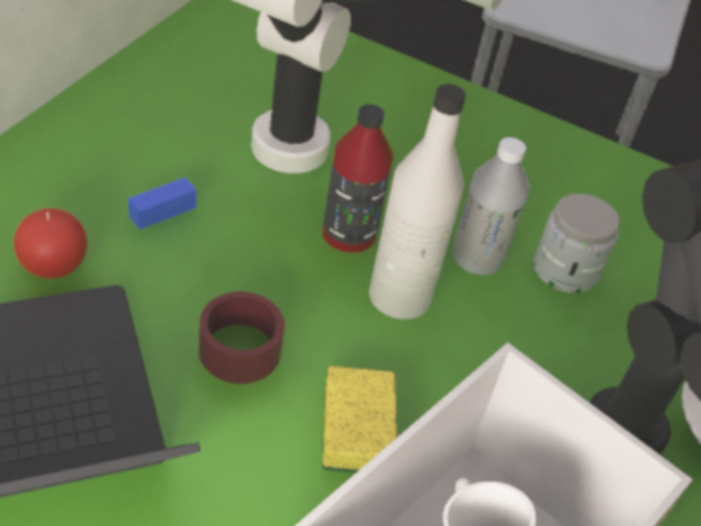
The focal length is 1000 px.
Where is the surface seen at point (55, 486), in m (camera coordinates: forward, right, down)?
(0.971, -0.288, 0.218)

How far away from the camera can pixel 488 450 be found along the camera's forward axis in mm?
1044

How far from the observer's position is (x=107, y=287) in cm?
114.4

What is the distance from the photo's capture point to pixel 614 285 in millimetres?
1276

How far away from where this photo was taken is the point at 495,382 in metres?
0.979

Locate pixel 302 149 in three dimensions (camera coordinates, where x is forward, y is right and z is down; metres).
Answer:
(1.327, -0.063, -0.151)

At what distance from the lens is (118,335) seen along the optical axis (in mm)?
1097

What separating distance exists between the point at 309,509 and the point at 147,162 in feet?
1.805

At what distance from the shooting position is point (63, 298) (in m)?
1.124

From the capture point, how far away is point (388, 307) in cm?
118.0

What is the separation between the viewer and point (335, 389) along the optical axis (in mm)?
1061

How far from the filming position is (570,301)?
124.6 centimetres

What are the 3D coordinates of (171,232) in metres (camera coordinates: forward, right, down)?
(1.236, -0.222, -0.038)
